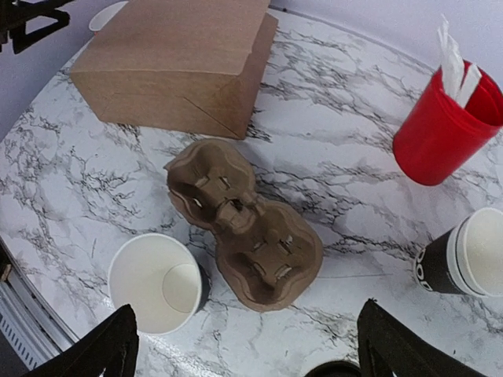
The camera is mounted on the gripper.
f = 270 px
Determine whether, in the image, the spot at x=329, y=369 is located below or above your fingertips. below
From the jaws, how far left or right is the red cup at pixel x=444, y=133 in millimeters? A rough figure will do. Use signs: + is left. -221
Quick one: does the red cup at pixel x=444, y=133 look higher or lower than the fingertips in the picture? higher
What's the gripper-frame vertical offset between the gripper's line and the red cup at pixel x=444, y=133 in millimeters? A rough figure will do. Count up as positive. 35
